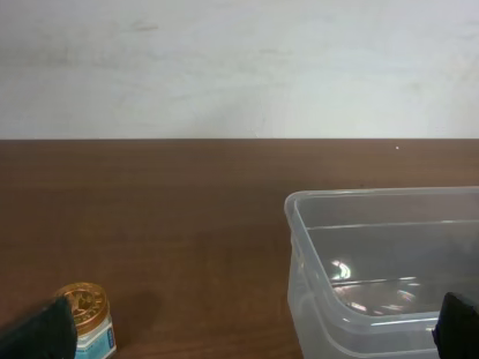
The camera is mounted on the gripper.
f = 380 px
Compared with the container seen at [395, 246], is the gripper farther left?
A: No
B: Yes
B
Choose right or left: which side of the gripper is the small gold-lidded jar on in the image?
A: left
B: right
A
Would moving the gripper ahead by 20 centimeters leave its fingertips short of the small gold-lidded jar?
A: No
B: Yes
A
